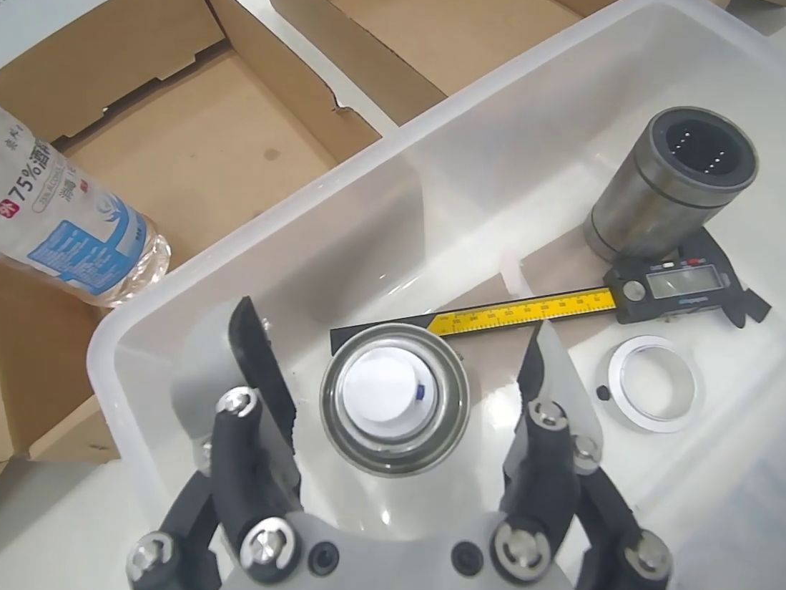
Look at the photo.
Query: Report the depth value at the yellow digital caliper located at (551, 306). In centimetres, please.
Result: 19.0 centimetres
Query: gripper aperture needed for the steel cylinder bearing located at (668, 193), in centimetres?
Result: 4.9 centimetres
